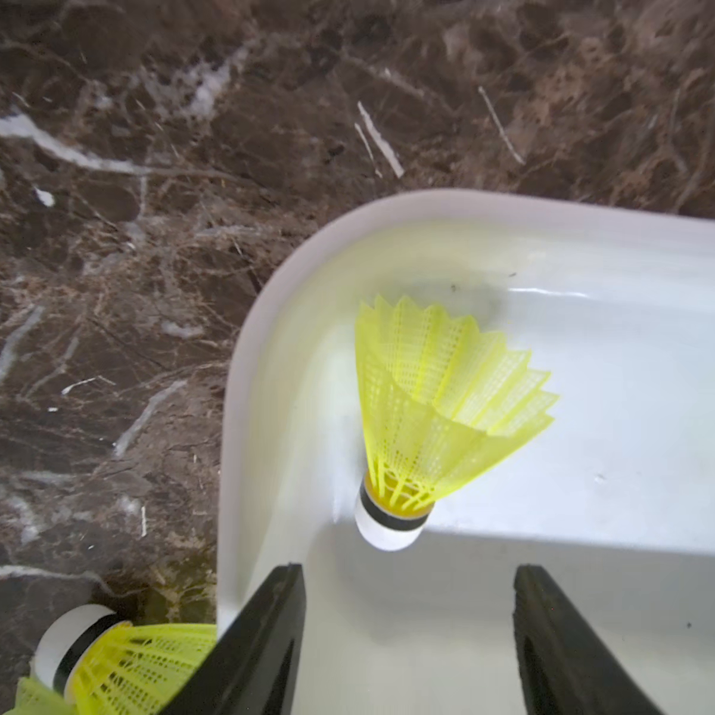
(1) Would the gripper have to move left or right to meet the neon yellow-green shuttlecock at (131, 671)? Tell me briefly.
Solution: Confirmed: left.
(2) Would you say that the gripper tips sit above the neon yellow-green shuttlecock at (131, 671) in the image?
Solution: Yes.
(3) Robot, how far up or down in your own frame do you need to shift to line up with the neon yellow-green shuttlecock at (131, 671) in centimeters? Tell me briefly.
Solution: Moving 6.8 cm down aligns it.
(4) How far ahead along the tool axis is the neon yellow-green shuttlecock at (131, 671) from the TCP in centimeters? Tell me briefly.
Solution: Roughly 1.7 cm ahead of the tips.
